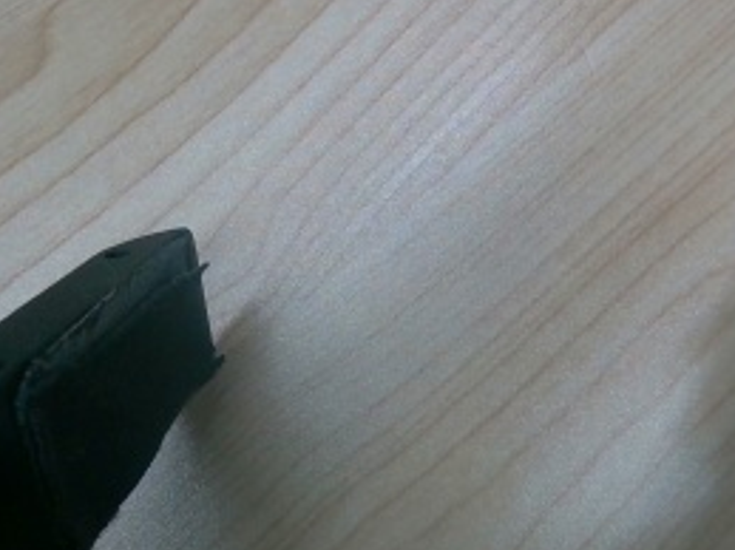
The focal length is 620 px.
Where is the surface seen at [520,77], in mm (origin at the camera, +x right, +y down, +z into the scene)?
(29, -37, 112)

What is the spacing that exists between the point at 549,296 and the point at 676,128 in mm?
41

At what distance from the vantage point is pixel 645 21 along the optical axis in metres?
0.11

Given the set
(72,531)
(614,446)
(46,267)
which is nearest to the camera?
(72,531)

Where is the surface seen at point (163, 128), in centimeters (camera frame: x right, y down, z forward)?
(-3.6, -2.6, 11.7)

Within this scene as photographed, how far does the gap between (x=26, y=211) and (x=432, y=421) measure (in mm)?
78

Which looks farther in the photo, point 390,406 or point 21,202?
point 21,202

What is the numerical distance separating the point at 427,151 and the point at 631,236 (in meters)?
0.04

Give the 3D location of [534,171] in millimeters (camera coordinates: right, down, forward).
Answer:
(29, -18, 104)

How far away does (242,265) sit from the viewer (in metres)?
0.10

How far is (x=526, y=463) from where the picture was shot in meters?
0.09

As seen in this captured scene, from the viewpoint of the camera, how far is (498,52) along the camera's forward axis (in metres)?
0.11

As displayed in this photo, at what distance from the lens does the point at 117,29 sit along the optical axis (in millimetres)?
128

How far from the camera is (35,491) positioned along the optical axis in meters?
0.06

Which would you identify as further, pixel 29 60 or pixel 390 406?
pixel 29 60

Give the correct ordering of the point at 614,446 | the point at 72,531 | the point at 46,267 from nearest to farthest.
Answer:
the point at 72,531 < the point at 614,446 < the point at 46,267

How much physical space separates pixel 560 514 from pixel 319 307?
4.7 cm

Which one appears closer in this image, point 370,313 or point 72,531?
point 72,531

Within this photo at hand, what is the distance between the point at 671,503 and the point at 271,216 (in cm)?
7.7

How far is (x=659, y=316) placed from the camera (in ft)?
0.30

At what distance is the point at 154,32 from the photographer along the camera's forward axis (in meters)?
0.13

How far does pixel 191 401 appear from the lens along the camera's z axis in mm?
97

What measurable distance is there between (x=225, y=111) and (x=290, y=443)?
6.2 cm
